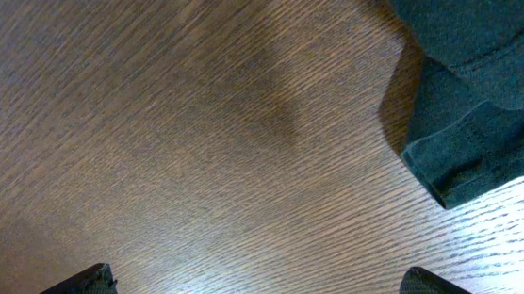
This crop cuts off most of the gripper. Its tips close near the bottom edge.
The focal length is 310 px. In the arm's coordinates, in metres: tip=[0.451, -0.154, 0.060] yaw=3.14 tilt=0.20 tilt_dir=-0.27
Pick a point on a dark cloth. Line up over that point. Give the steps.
Dark cloth: at (472, 94)
Going straight down, the gripper lands at: (282, 191)
Offset right in the picture ≈ 0.069 m
Offset up in the picture ≈ 0.052 m
Picture right, in the arm's axes = (cos(yaw), sin(yaw)) = (cos(3.14), sin(3.14)) = (-1.000, 0.002)
Picture up, in the arm's axes = (-sin(yaw), cos(yaw)) = (-0.002, -1.000)
Move = offset right * picture right + offset up * picture up = 0.069 * (-1.000, 0.002) + 0.052 * (-0.002, -1.000) = (-0.069, -0.052) m
Goal = tip + move = (0.451, -0.154) + (-0.069, -0.052) = (0.382, -0.206) m
Length of the move = sqrt((-0.069)^2 + (-0.052)^2) = 0.086 m
Lined up to begin with (within 0.02 m)? 0.086 >= 0.02, so no
